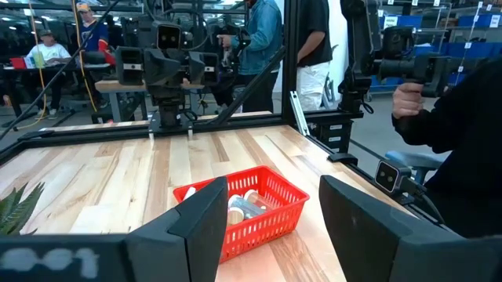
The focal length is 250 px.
planar gripper move to the basket located at [260, 229] (mm; count right and down as positive): -1, 149
fingertip plane to the basket located at [260, 229] (mm): 159
